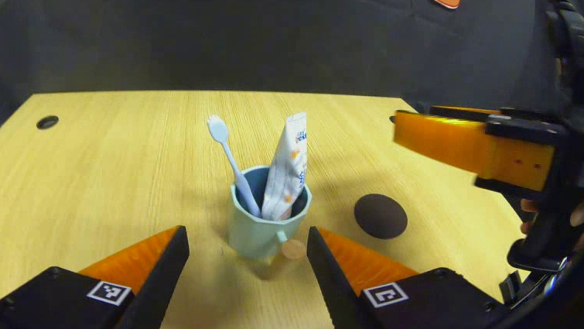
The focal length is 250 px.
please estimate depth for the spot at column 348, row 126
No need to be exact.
22 inches
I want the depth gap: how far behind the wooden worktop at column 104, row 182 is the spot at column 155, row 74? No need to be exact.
6 inches
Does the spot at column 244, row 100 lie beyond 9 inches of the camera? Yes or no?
yes
